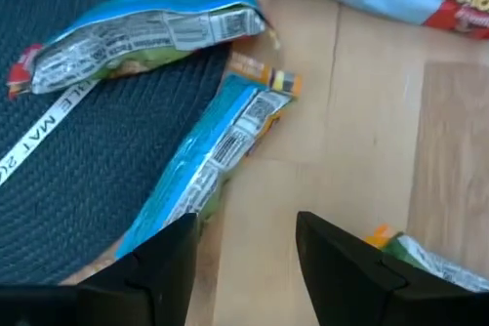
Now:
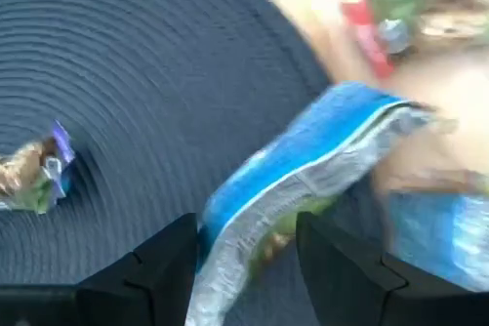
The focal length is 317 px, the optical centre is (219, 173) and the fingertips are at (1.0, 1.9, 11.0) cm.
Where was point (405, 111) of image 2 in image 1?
[250, 13]
